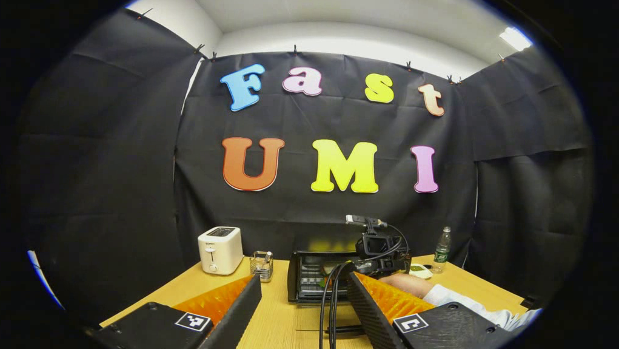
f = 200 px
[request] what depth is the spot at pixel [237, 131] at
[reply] 94.0 cm
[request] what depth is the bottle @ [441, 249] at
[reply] 54.9 cm
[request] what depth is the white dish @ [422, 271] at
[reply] 54.2 cm
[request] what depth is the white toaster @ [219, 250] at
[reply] 55.7 cm
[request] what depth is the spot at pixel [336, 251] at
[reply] 44.5 cm
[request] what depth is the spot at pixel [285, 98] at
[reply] 98.1 cm
